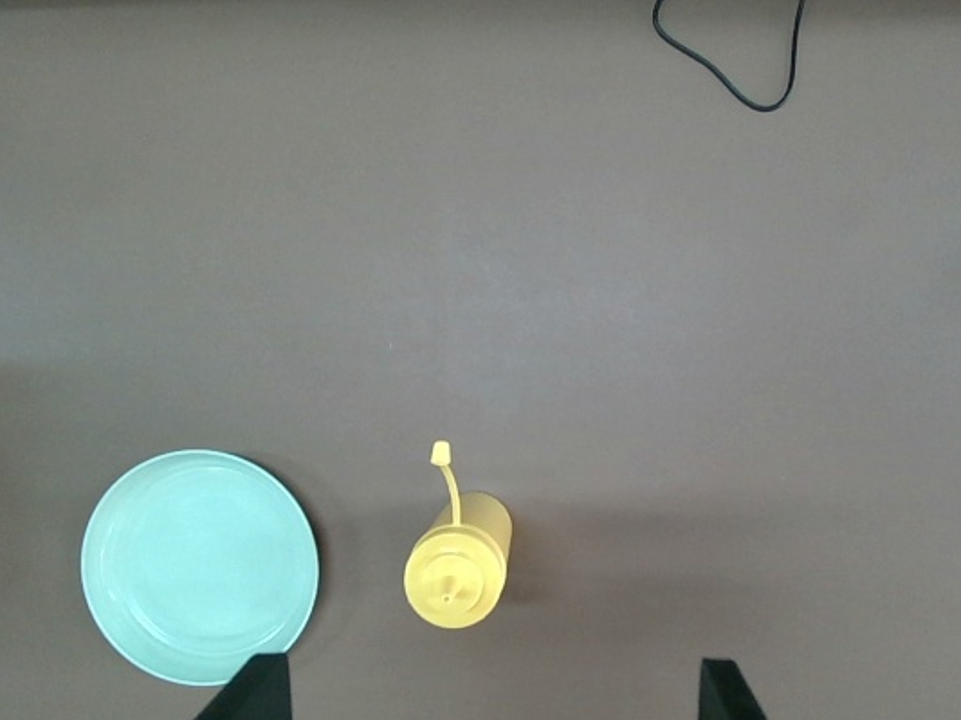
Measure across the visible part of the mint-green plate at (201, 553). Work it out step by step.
True size ≈ 19.5 cm
Opposite edges: (96, 618), (302, 509)
Apparent size = sqrt((302 - 96)^2 + (618 - 509)^2) = 233 px
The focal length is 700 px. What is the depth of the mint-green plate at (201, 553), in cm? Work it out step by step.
Distance from the camera = focal length * true size / apparent size = 700 * 19.5 / 233 = 58.6 cm
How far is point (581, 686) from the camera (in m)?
0.603
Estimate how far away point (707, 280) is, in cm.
58.9
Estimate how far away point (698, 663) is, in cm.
60.1
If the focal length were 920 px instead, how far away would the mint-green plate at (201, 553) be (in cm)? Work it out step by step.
Distance from the camera = focal length * true size / apparent size = 920 * 19.5 / 233 = 77.0 cm
